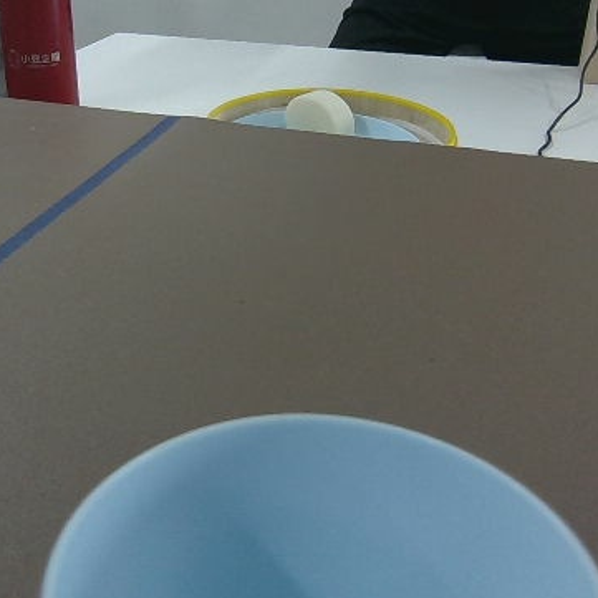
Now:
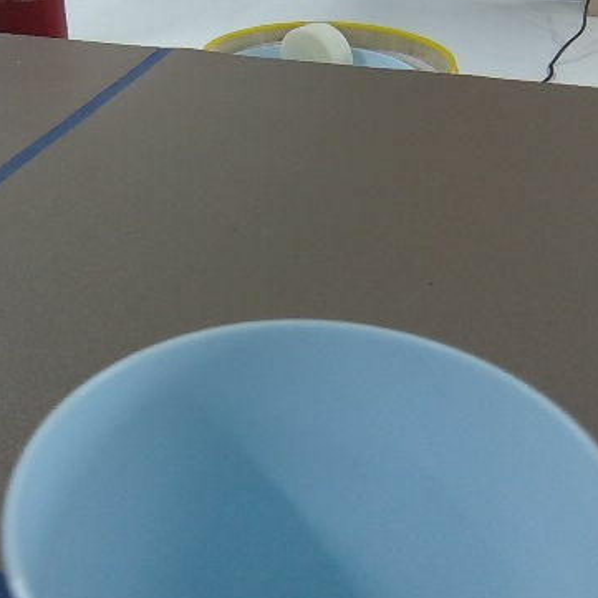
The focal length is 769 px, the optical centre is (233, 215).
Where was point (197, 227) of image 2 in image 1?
[205, 299]
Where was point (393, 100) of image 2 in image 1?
[395, 172]
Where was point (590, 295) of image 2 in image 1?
[586, 374]
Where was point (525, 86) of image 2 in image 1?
[523, 160]
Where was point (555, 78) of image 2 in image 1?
[552, 147]
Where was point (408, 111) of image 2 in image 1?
[409, 184]
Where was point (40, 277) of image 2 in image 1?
[53, 348]
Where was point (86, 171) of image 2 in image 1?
[98, 240]
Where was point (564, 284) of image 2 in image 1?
[560, 362]
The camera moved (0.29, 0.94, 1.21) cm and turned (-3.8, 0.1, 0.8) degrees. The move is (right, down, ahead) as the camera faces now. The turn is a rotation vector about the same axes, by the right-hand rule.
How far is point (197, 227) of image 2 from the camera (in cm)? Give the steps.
In image 1: (205, 299)
Lens distortion: small
Without the rotation = (205, 299) rotated by (3.8, -0.1, -0.8) degrees = (205, 248)
Shift in y = 248 - 227 = 21 px
Pixels from centre = 248 - 215 = 33 px
Depth = (focal length · move down - pixels from centre · move ahead) / shift = (769 · 0.94 - 33 · 1.21) / 21 = (722.86 - 39.93) / 21 = 682.93 / 21 = 32.5 cm
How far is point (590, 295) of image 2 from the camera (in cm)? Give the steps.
In image 1: (586, 374)
Lens distortion: small
Without the rotation = (586, 374) rotated by (3.8, -0.1, -0.8) degrees = (582, 317)
Shift in y = 317 - 295 = 22 px
Pixels from centre = 317 - 215 = 102 px
Depth = (focal length · move down - pixels from centre · move ahead) / shift = (769 · 0.94 - 102 · 1.21) / 22 = (722.86 - 123.42) / 22 = 599.44 / 22 = 27.2 cm
